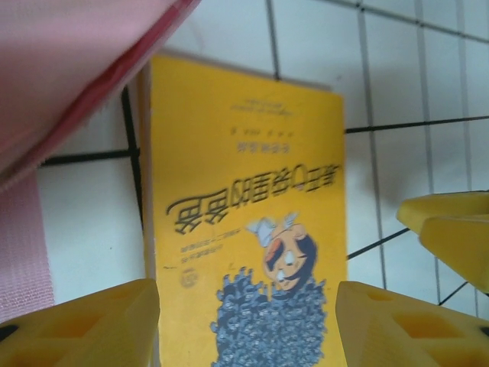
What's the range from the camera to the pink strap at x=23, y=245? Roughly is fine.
Estimated at 12 centimeters.
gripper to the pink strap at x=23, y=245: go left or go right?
I'd say left.
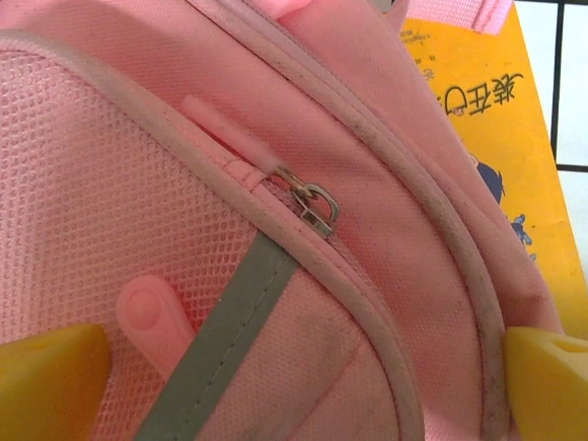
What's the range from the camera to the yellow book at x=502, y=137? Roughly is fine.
Estimated at 23 centimeters.
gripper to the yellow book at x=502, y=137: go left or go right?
I'd say right.
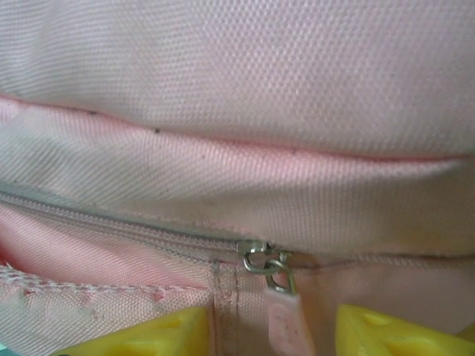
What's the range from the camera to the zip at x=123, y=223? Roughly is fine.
Estimated at 9 centimeters.
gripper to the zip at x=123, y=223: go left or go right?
I'd say left.
